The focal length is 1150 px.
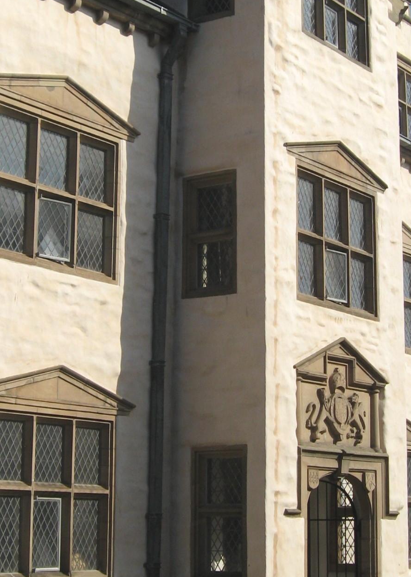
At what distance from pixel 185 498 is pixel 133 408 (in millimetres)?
1300

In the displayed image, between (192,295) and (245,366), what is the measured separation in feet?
3.98

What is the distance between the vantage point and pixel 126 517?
1332 cm

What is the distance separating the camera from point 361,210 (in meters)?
16.1

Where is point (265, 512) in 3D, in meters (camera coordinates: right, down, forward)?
(0.68, 2.55, 13.23)

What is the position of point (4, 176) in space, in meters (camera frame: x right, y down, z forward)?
(-2.15, -1.21, 12.29)

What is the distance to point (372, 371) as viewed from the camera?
1561cm

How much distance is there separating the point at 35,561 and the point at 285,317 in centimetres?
411

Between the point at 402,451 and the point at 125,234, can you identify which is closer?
the point at 125,234

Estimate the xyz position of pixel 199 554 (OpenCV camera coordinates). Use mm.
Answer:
(-70, 3145, 13761)

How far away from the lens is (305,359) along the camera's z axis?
14249 millimetres

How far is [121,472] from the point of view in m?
13.3

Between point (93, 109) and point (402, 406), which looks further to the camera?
point (402, 406)

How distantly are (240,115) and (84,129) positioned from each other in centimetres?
211

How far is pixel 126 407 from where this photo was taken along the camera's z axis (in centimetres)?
1345

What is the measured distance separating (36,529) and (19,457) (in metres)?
0.79

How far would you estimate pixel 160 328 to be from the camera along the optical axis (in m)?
14.0

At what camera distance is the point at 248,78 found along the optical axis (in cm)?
1430

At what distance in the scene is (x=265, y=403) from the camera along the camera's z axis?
44.2 ft

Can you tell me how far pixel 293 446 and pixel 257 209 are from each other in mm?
2866
